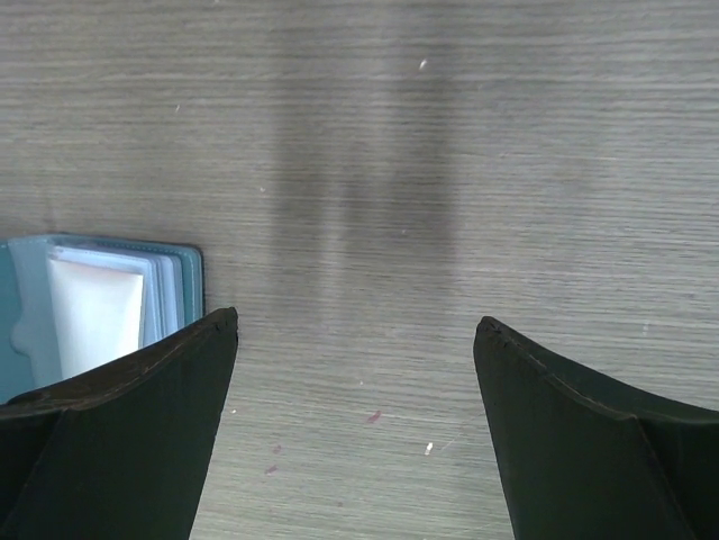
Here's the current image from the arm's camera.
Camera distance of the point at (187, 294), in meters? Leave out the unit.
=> 0.223
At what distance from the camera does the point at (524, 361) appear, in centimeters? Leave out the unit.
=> 10.3
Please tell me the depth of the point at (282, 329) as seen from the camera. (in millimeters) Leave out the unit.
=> 230
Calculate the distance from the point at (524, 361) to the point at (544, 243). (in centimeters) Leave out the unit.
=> 11.5
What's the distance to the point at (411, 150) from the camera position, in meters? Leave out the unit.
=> 0.197
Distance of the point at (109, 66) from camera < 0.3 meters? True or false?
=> True.
